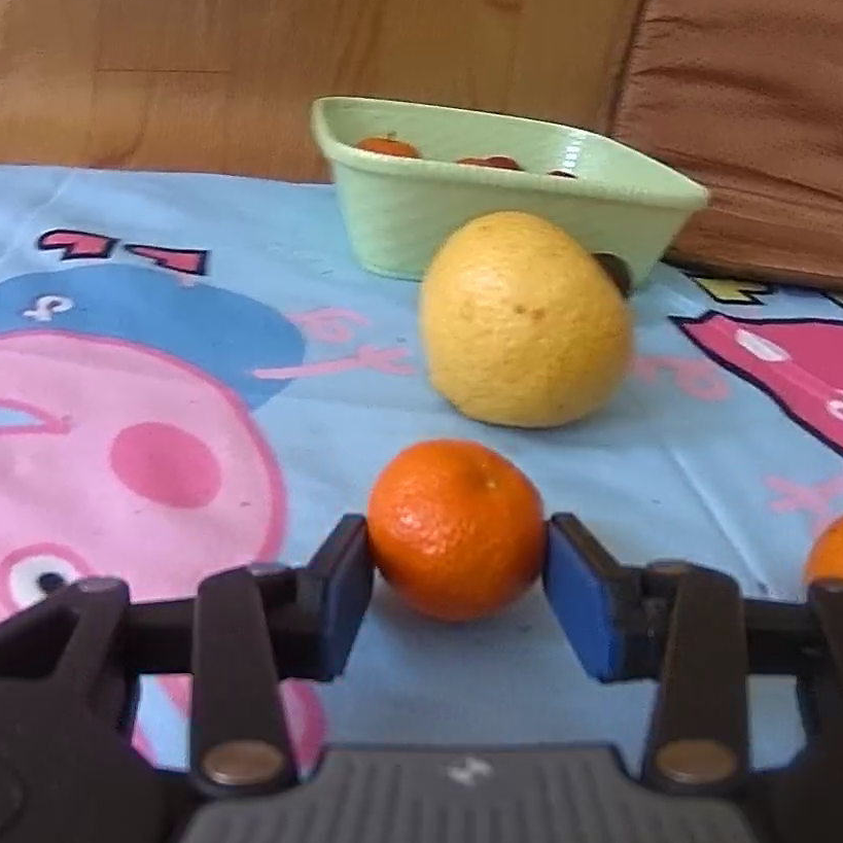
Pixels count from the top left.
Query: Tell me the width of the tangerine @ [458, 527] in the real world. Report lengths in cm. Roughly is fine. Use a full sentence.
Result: The width across the tangerine @ [458, 527] works out to 3 centimeters.
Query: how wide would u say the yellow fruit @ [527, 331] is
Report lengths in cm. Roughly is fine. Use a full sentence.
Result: The breadth of the yellow fruit @ [527, 331] is about 6 centimeters.
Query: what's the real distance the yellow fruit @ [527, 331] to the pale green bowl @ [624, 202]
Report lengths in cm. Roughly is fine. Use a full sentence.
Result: The distance from the yellow fruit @ [527, 331] to the pale green bowl @ [624, 202] is 12 centimeters.
